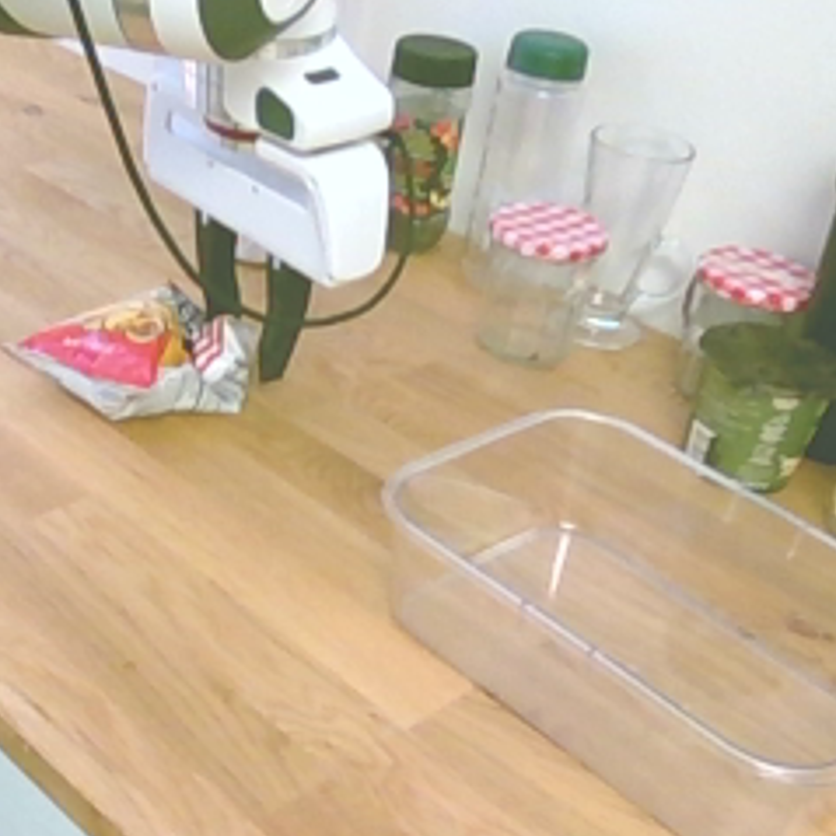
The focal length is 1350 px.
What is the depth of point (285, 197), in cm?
76.9
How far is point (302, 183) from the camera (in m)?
0.755
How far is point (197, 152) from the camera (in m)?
0.825
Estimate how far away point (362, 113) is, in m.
0.726
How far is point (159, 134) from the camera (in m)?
0.853
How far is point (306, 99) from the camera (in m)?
0.719
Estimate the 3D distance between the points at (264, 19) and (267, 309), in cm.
21.8
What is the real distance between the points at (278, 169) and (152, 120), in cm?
12.9
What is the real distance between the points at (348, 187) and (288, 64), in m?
0.073
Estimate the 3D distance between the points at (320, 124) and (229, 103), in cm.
6.1
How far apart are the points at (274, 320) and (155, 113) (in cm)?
15.2
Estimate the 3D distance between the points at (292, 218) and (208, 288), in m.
0.128
